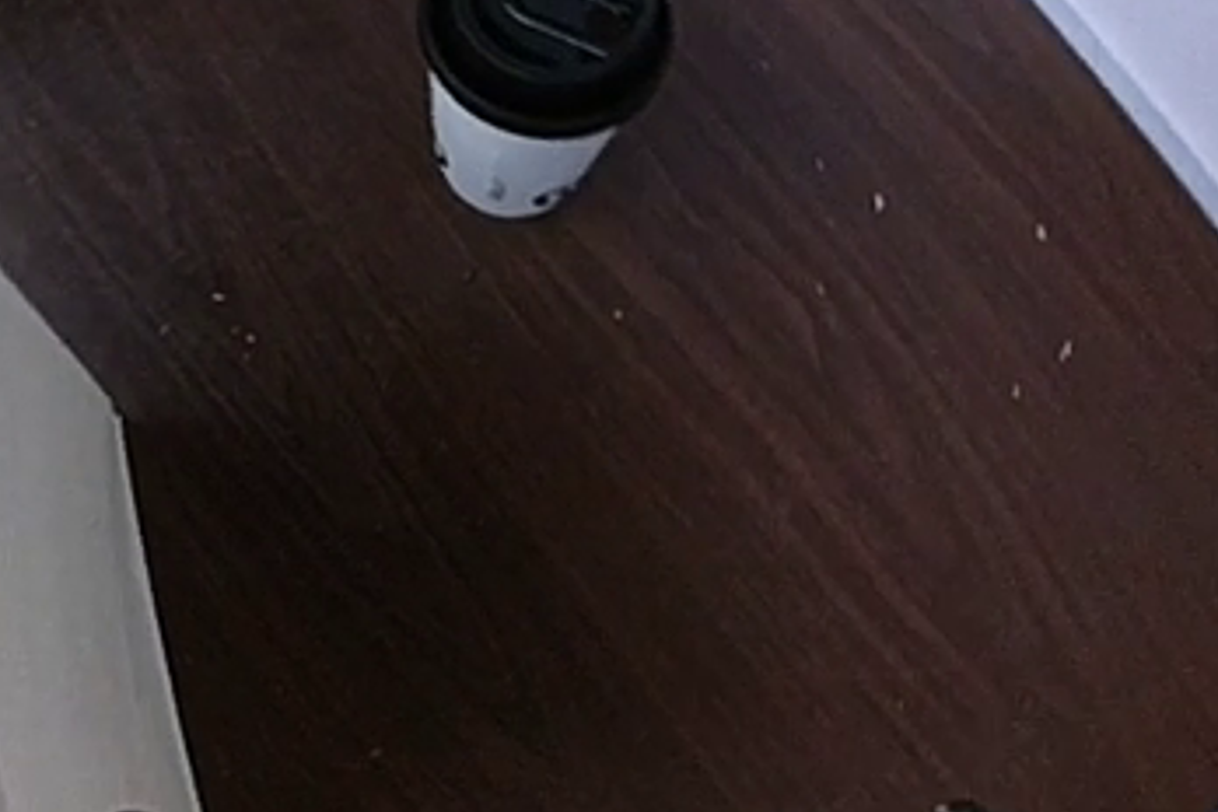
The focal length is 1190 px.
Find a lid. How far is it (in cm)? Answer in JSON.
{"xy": [547, 19], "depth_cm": 39.5}
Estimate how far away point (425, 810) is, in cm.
40.5
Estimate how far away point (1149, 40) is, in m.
0.56
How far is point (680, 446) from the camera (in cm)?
47.1
